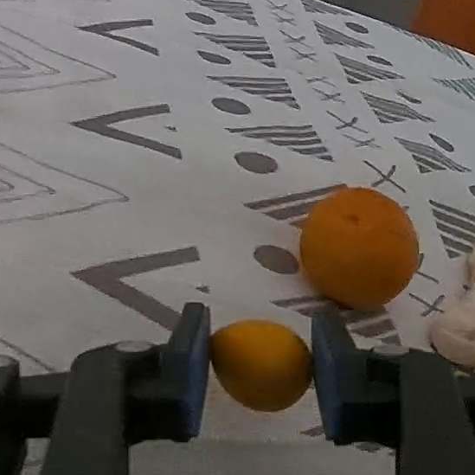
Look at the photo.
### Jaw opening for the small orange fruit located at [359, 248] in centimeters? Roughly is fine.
4 cm.

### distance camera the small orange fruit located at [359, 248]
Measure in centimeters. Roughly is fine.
22 cm.

